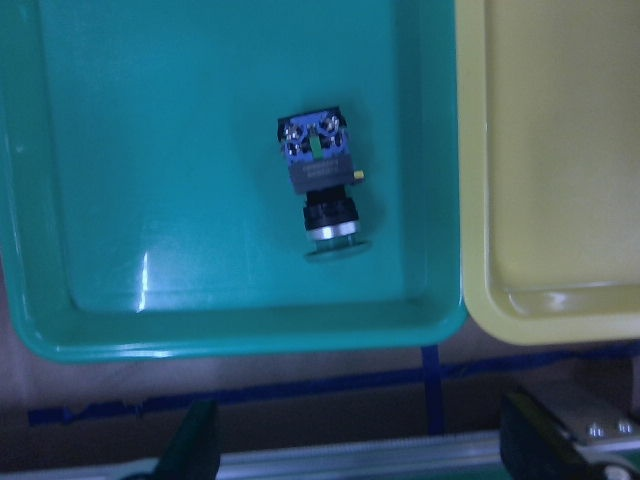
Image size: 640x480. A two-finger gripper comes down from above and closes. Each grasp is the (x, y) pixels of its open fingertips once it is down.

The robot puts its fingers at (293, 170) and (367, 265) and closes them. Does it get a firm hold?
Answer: No

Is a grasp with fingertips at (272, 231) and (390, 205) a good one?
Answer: Yes

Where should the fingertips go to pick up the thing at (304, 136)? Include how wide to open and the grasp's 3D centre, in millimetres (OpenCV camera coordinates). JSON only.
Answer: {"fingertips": [[277, 200], [381, 176]], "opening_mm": 59, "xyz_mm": [4, -29, 259]}

